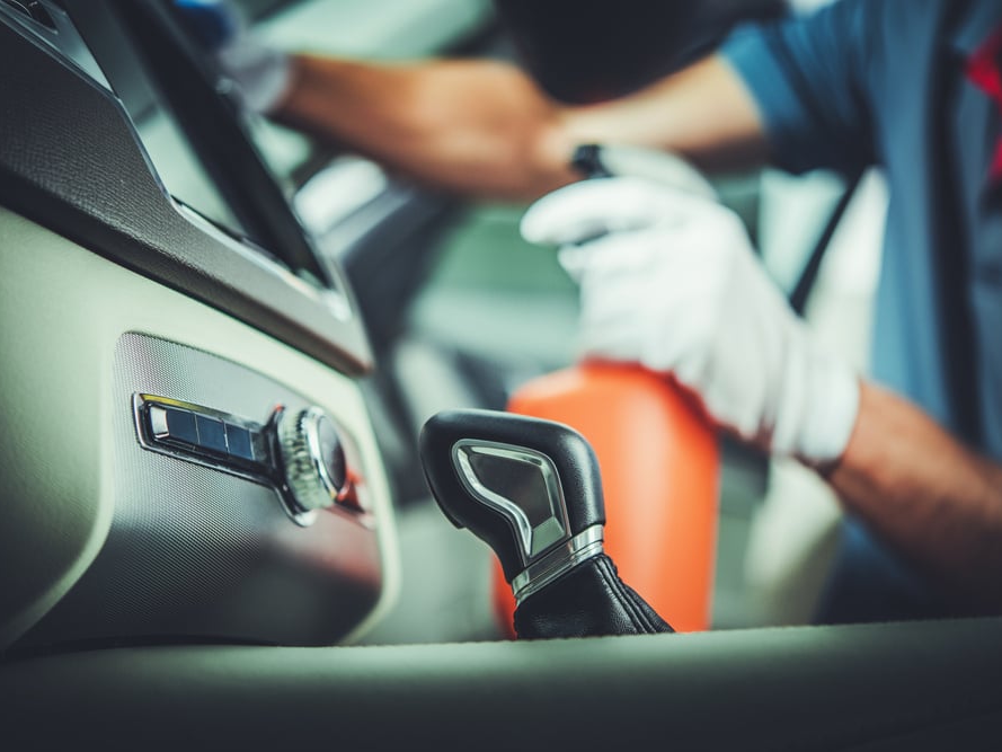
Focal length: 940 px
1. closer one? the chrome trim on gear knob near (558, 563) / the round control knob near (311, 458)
chrome trim on gear knob
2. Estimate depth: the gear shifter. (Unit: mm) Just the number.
383
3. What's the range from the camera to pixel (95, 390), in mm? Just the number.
371
